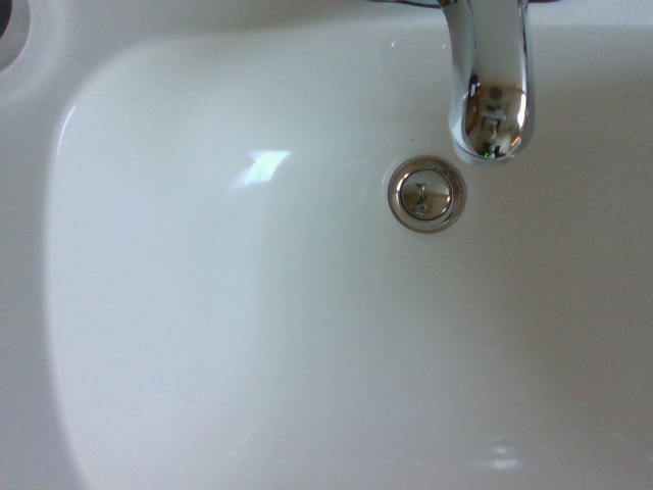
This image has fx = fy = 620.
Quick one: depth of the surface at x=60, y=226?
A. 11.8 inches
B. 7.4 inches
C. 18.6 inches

A. 11.8 inches

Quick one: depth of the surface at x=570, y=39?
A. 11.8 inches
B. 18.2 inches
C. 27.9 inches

A. 11.8 inches

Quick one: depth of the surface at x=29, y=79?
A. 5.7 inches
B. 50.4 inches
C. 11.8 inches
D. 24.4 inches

C. 11.8 inches

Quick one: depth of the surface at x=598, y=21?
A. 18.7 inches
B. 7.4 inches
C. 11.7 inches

C. 11.7 inches

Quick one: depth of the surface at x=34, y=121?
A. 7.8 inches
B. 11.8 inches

B. 11.8 inches

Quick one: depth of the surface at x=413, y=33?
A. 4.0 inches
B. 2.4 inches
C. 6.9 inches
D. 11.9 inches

D. 11.9 inches

